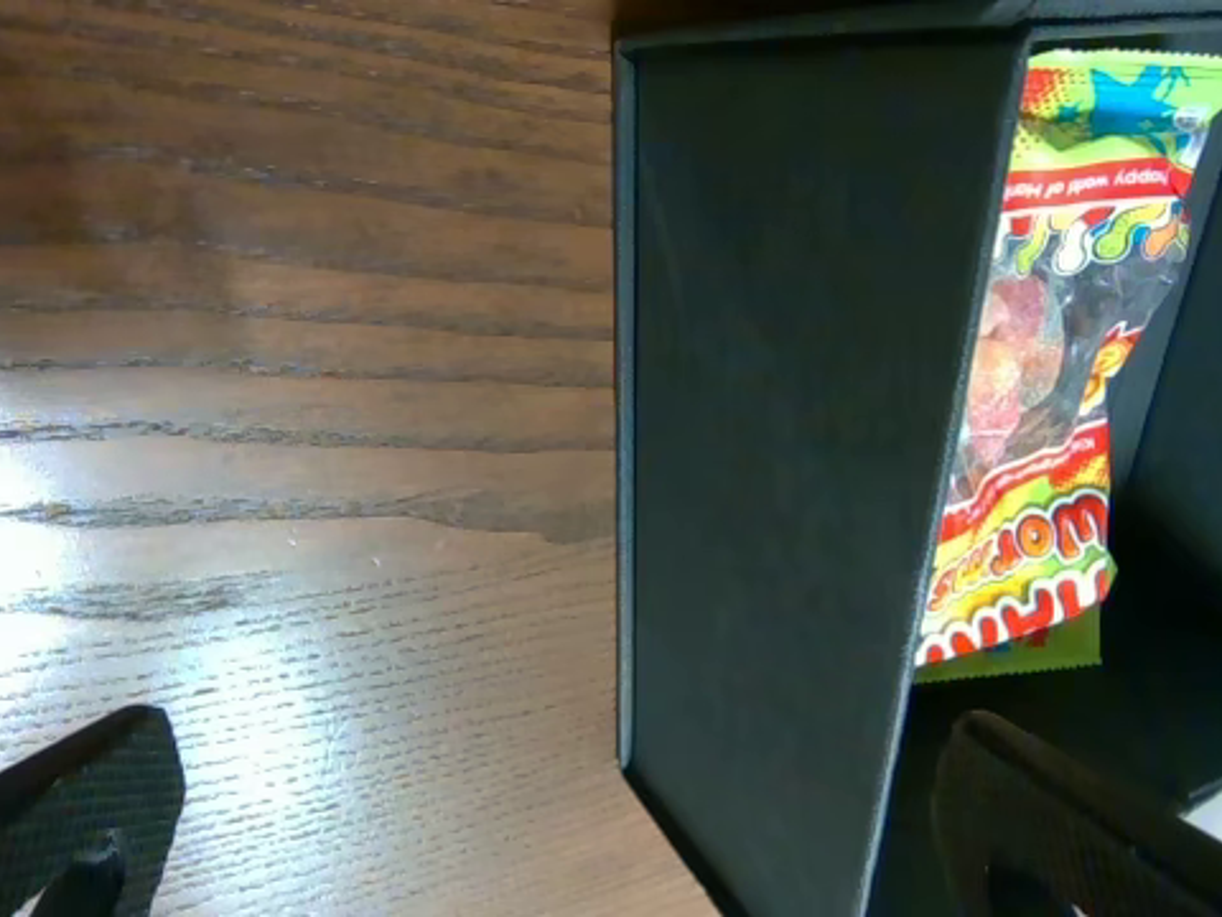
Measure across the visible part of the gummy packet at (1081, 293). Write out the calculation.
Real span ≈ 15.9 cm
Opposite edges: (987, 674), (1142, 51)
Span in pixels = √((1142 - 987)² + (674 - 51)²) = 642 px
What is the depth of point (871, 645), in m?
0.13
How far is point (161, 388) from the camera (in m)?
0.14
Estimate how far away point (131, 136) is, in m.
0.12
